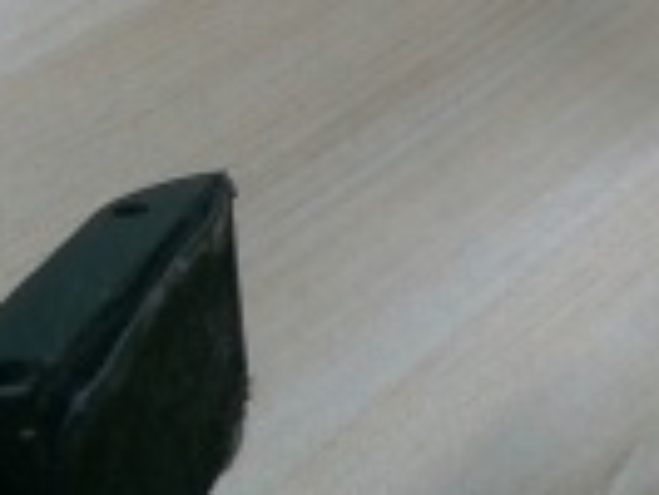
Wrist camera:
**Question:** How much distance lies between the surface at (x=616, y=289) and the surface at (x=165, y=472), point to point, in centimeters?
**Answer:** 8.7

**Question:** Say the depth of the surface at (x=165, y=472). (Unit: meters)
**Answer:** 0.085

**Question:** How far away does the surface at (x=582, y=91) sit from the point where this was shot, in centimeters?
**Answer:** 17.2

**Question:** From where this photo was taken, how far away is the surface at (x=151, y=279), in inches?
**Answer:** 3.2

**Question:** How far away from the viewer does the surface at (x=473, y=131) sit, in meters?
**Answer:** 0.170

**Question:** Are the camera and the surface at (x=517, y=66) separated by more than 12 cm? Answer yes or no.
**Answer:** Yes

